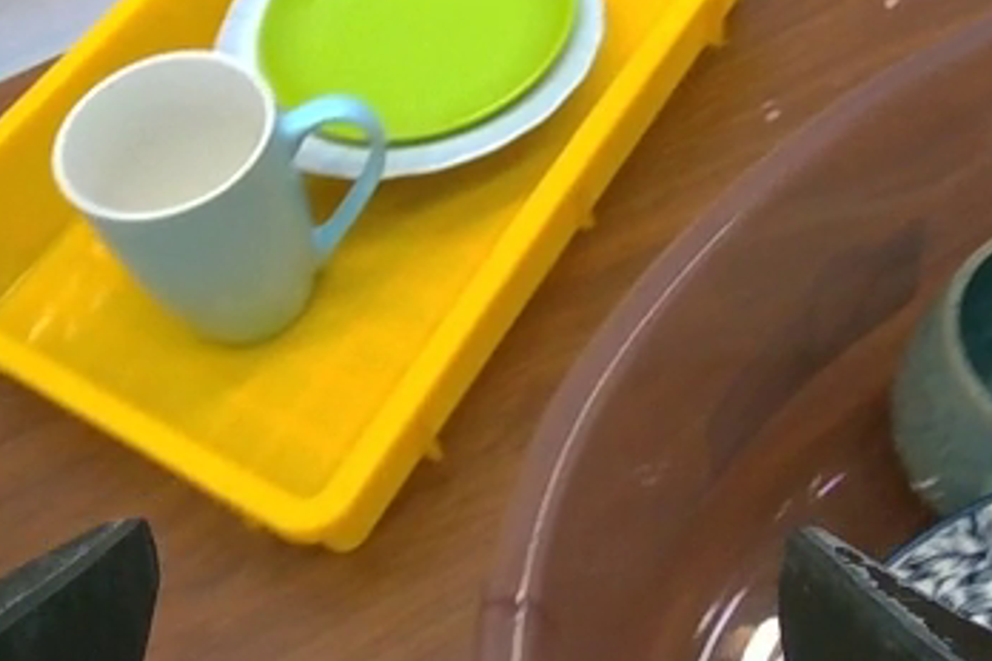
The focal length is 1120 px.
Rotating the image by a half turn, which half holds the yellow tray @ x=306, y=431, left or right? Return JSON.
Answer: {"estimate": "right"}
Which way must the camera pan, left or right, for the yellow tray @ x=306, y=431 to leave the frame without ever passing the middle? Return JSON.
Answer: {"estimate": "right"}
